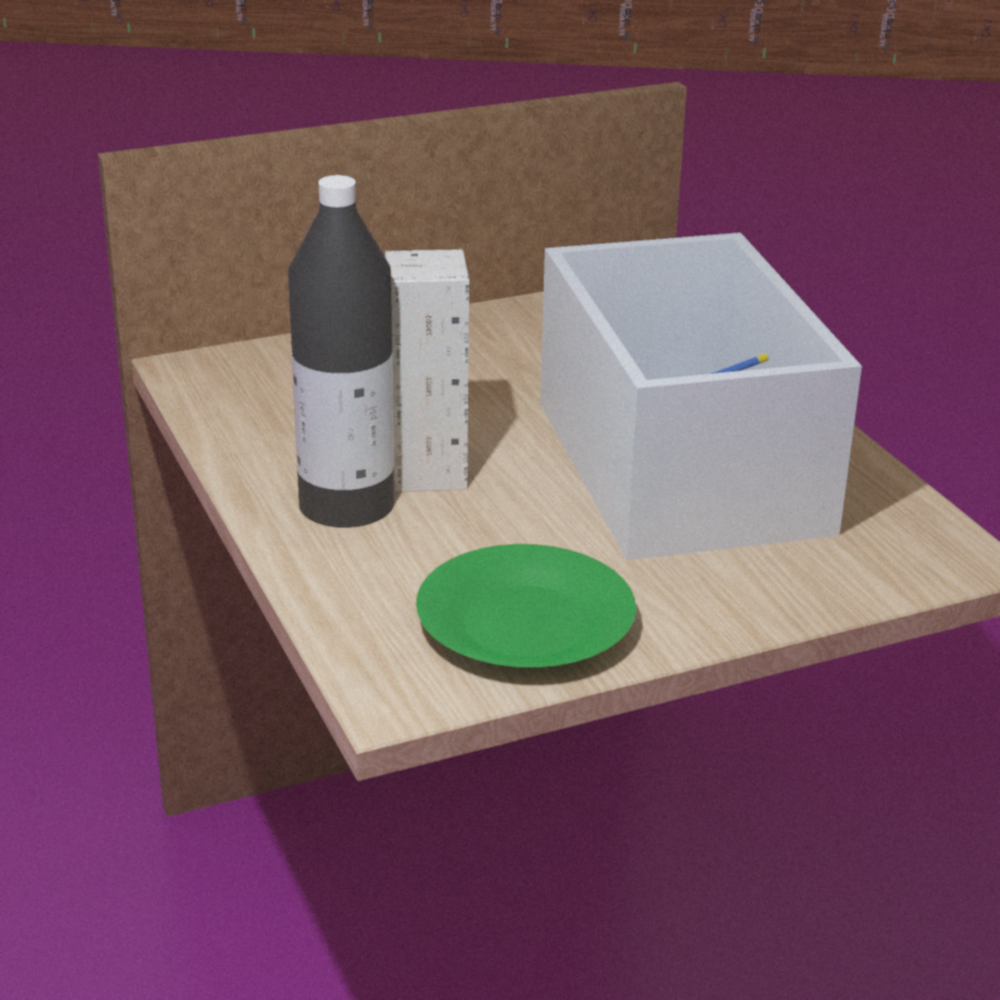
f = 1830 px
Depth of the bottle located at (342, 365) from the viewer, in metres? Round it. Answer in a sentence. The bottle located at (342, 365) is at a depth of 1.6 m.
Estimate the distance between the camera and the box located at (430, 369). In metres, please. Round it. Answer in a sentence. The camera is separated from the box located at (430, 369) by 1.6 m.
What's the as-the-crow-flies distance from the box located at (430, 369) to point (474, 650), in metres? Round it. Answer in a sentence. Taking depth into account, the box located at (430, 369) and point (474, 650) are 0.3 m apart.
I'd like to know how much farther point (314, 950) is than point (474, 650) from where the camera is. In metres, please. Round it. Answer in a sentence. In this image, point (314, 950) is behind point (474, 650) by roughly 0.6 m.
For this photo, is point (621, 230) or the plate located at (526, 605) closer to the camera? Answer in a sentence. Comparing point (621, 230) with the plate located at (526, 605), the nearer to the camera is the plate located at (526, 605).
